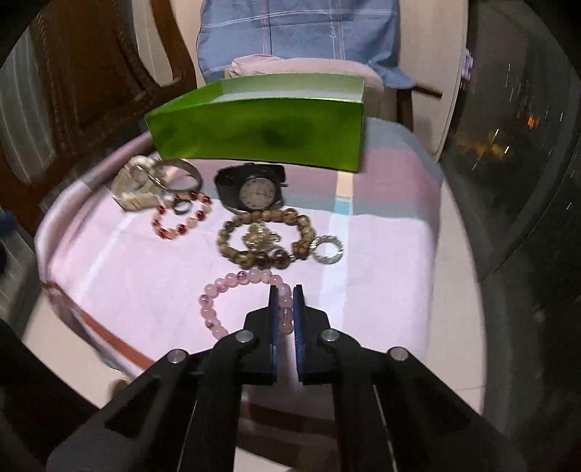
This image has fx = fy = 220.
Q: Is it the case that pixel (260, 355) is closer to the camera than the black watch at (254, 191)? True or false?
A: True.
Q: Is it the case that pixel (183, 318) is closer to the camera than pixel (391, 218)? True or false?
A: True.
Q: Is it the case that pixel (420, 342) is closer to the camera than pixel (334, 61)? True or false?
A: True.
